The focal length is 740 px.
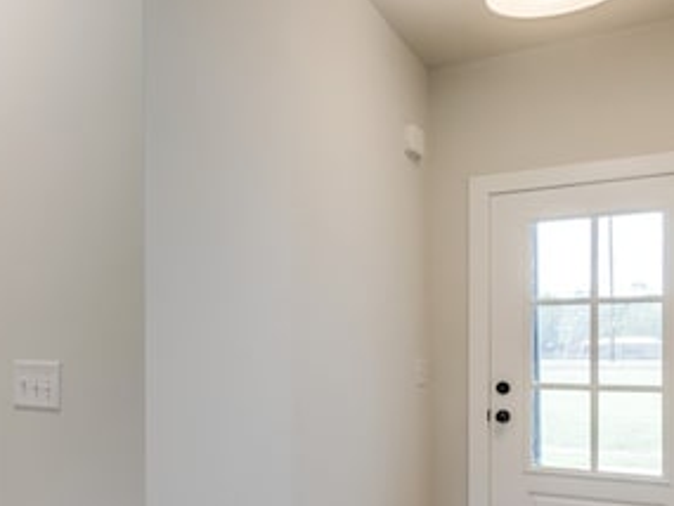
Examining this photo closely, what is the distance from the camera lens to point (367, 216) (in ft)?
10.6

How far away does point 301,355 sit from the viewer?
2571 millimetres

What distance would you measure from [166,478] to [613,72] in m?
2.91

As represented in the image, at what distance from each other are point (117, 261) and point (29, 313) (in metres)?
0.33

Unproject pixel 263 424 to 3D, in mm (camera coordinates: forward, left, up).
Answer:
(2294, 233, -540)

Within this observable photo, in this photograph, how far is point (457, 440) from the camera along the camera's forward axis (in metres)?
3.85

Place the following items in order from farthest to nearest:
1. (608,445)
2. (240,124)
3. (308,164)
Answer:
(608,445)
(308,164)
(240,124)

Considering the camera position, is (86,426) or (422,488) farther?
(422,488)

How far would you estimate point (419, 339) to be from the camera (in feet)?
12.5

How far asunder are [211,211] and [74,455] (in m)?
0.77

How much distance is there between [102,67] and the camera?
6.12ft

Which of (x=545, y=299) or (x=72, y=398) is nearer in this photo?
(x=72, y=398)

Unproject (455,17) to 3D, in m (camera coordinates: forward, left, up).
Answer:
(3.52, -0.48, 1.01)

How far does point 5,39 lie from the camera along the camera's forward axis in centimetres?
202

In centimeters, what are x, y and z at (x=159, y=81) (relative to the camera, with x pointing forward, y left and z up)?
(188, 45, 43)

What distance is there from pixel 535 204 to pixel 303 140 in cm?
156

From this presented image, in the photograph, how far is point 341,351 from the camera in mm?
2889

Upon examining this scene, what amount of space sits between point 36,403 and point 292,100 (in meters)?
1.34

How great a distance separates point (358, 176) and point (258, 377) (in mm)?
1145

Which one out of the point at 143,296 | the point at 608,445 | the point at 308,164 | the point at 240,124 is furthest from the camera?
the point at 608,445

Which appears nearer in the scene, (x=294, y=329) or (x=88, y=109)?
(x=88, y=109)

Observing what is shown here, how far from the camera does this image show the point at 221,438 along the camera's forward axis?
2.06 metres

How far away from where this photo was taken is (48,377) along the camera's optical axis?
184 cm
